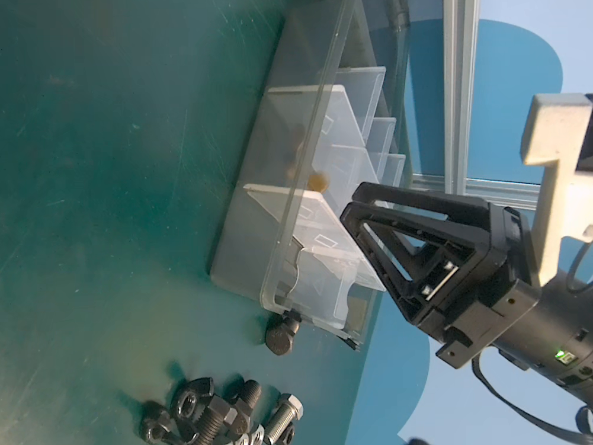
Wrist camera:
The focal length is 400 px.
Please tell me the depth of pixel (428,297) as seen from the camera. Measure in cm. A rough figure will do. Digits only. 26
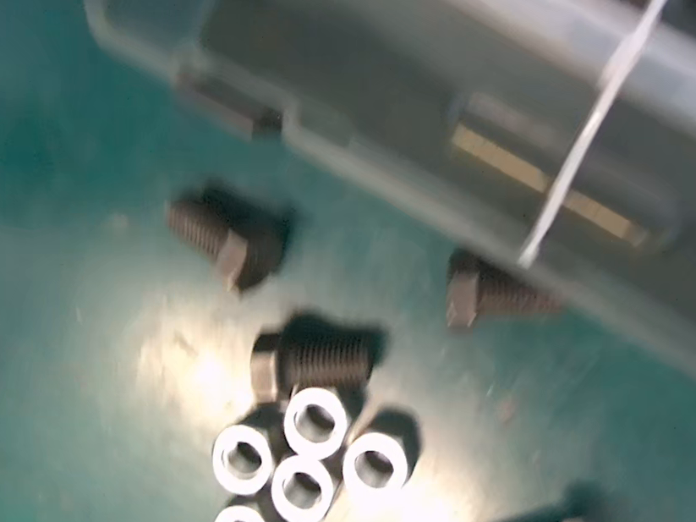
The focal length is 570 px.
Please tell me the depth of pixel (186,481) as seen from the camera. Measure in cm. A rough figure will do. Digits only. 24
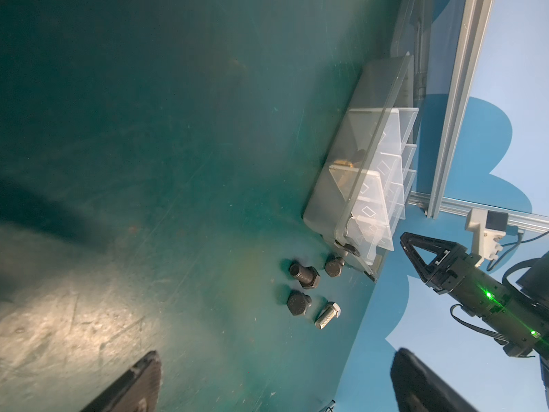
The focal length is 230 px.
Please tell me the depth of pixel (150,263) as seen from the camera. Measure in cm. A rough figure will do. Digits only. 13
